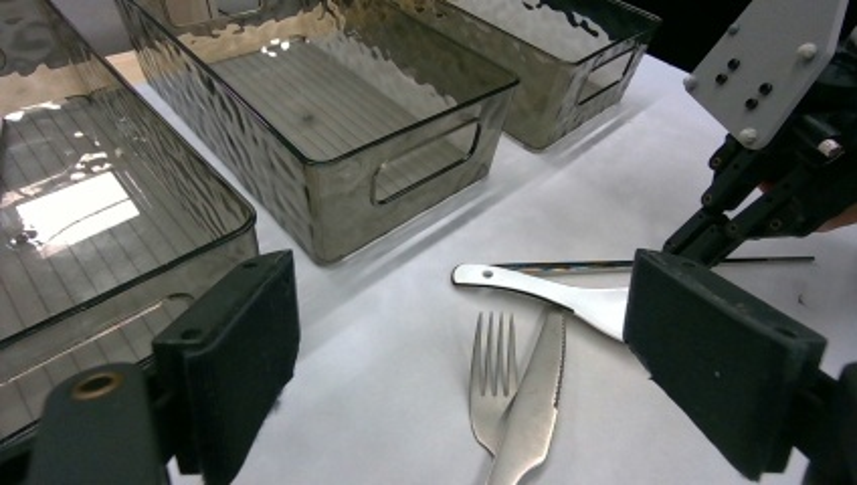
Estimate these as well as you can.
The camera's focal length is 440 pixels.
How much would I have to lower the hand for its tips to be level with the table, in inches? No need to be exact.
5 in

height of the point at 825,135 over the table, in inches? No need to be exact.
5 in

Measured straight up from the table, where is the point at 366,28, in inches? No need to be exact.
2 in

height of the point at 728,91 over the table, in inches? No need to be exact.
5 in

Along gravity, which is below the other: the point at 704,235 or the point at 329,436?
the point at 329,436

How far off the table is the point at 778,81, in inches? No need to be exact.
5 in

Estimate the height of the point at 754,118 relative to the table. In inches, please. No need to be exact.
5 in

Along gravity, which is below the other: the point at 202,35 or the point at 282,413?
the point at 282,413

